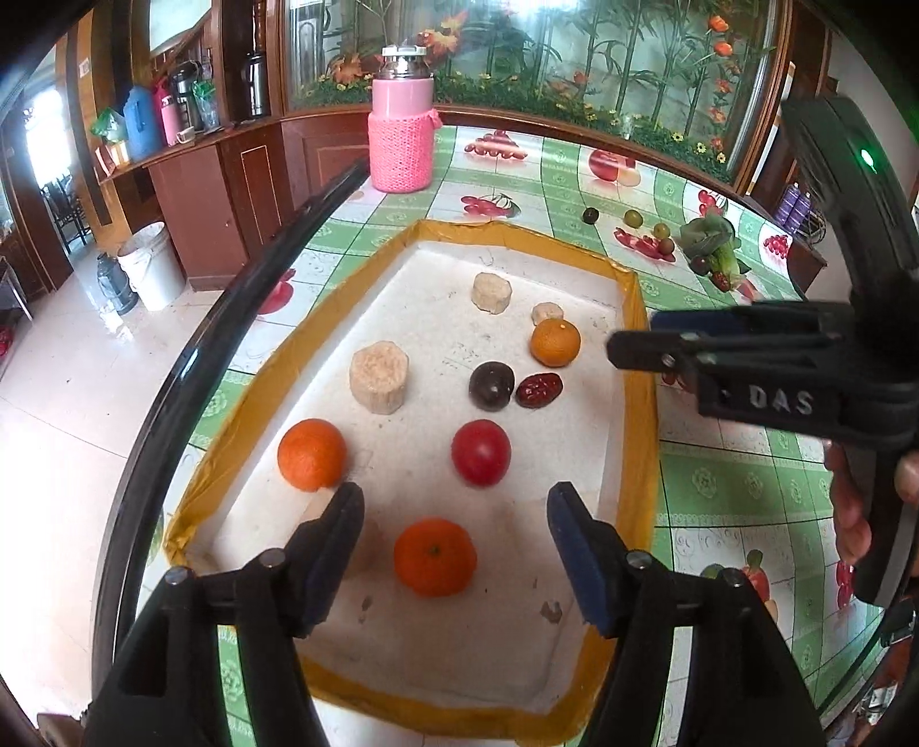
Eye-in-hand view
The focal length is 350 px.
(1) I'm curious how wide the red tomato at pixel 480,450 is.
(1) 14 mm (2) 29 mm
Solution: 2
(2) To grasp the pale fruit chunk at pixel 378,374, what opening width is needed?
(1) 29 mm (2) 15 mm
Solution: 1
